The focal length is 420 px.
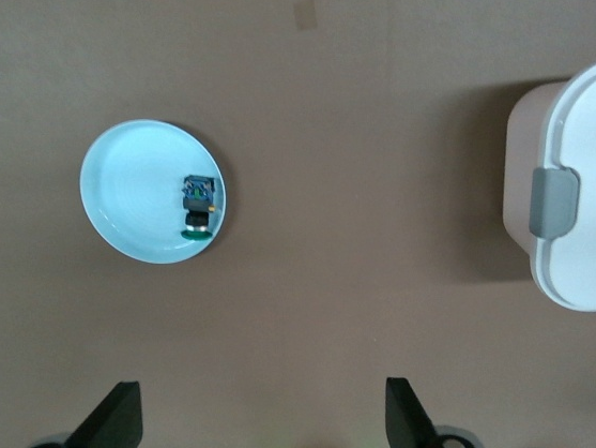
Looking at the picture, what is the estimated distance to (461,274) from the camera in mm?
563

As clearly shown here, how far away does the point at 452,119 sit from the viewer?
501 mm

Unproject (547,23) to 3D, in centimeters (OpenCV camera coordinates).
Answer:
(27.9, -22.4, 46.7)

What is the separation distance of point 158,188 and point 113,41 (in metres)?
0.180

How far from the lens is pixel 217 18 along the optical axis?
1.556ft

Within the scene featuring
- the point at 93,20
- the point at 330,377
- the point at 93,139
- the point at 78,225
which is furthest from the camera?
the point at 330,377

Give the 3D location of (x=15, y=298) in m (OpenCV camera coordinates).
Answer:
(-0.413, 0.109, 0.594)

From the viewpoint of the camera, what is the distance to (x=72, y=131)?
1.700 ft

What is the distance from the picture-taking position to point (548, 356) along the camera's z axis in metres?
0.598

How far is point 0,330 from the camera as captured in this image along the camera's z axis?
0.611 meters

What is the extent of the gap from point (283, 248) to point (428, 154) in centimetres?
22.0

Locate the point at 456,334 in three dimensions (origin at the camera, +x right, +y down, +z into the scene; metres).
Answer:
(0.226, 0.158, 0.591)

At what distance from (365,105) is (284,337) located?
13.28 inches

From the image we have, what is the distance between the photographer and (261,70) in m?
0.490

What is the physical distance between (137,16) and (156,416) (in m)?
0.575

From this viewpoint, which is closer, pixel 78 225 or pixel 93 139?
pixel 93 139

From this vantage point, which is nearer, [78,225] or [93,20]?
[93,20]

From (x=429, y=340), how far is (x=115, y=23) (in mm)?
579

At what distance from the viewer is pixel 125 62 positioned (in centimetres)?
49.1

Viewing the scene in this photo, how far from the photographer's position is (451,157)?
515mm

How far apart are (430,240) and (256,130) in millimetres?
267

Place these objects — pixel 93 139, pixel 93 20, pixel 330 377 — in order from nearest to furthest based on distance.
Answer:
pixel 93 20, pixel 93 139, pixel 330 377

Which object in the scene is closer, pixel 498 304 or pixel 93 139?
pixel 93 139
